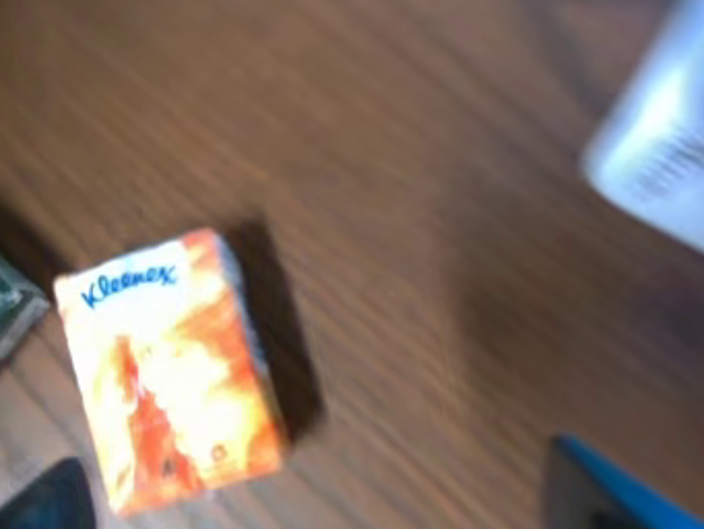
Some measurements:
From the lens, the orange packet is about 0.19m away.
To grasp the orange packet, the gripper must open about 0.05m.
